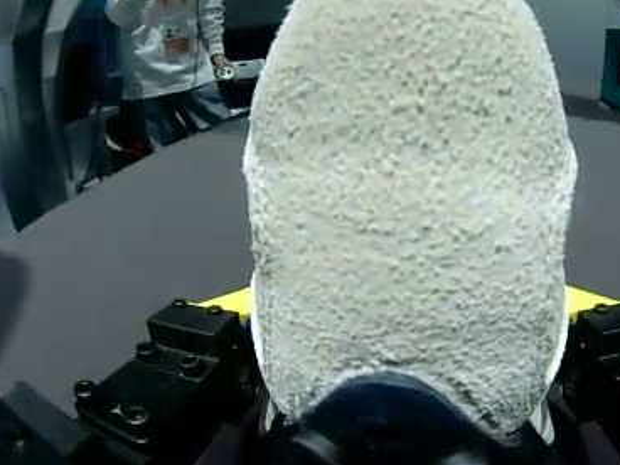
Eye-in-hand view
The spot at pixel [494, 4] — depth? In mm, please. approx. 48 millimeters
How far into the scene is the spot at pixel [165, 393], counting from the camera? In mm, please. approx. 62 millimeters
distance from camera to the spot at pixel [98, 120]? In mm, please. approx. 958 millimeters
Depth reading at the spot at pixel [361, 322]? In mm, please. approx. 62 millimeters
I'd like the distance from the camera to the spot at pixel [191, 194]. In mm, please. approx. 289 millimeters
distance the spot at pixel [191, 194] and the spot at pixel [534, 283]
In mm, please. approx. 275 millimeters
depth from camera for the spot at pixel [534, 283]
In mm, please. approx. 56 millimeters
